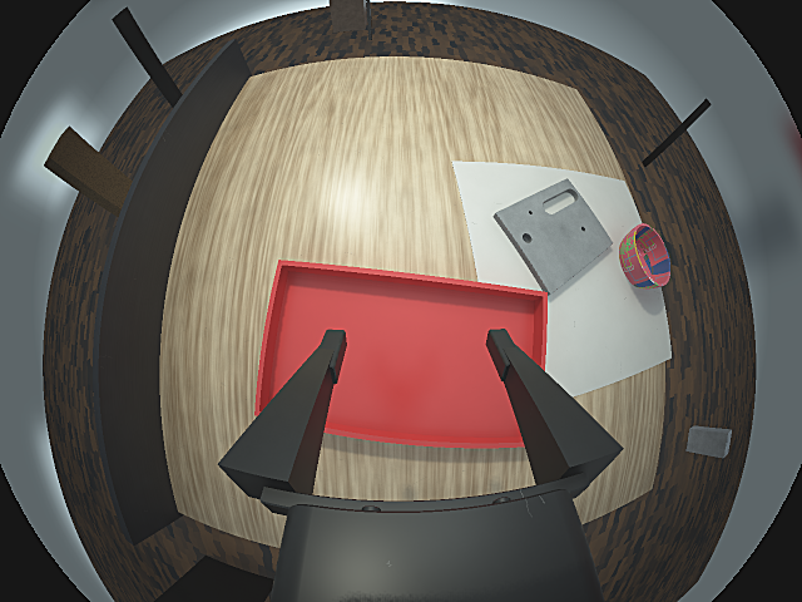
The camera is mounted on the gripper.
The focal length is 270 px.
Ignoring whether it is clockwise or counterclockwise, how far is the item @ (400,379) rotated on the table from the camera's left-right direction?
7 deg
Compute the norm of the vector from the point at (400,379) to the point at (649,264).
45.5 centimetres
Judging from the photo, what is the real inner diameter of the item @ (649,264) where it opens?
9.6 centimetres
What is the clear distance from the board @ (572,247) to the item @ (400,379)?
1.4 centimetres
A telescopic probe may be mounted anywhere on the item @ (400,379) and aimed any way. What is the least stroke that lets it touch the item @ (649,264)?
17.8 centimetres
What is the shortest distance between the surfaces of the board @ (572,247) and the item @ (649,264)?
1.9 centimetres
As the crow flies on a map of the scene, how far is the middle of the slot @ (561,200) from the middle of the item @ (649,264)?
17.4 centimetres
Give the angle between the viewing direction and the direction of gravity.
12 deg
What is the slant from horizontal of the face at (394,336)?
0 deg
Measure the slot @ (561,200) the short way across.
2.2 centimetres
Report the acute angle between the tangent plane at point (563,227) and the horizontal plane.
0 deg
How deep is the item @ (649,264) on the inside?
4.0 centimetres
